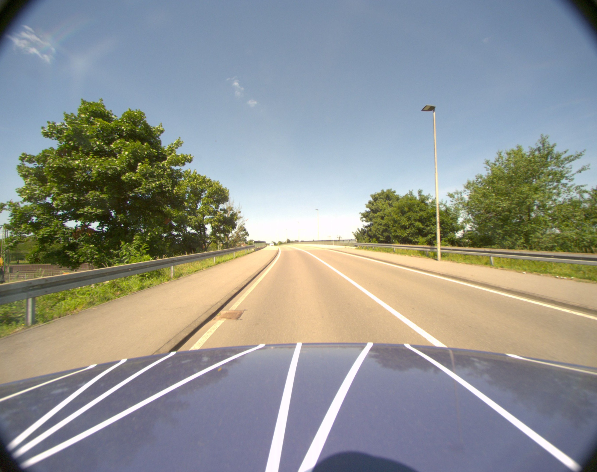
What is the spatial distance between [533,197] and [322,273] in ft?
29.4

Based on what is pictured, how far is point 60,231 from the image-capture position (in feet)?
34.7

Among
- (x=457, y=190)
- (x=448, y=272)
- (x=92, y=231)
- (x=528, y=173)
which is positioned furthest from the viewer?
(x=457, y=190)

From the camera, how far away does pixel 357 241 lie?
29360mm

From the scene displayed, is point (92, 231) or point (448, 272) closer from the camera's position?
point (448, 272)

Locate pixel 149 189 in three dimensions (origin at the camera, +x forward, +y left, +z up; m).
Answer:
(10.11, 7.24, 2.34)

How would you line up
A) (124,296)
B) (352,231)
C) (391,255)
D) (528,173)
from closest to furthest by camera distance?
(124,296) < (528,173) < (391,255) < (352,231)

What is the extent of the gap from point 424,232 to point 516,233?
6.71 metres

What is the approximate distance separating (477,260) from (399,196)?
63.1ft

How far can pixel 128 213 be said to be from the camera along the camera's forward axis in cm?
1141

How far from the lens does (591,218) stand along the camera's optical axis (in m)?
9.81

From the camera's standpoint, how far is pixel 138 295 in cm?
573

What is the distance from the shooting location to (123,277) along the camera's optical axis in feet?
17.8

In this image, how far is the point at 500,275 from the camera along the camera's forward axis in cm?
742

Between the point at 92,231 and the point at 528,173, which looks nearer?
the point at 528,173

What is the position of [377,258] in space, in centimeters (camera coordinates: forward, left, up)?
(1398, -518, -137)

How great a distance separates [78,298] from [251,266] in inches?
281

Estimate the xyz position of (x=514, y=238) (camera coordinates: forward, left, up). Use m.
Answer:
(9.71, -9.94, 0.00)

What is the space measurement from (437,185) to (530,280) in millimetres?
5853

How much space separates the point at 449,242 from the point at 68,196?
80.4 feet

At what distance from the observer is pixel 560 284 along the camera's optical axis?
19.6 ft

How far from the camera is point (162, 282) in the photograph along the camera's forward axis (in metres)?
7.43

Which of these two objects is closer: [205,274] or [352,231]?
[205,274]
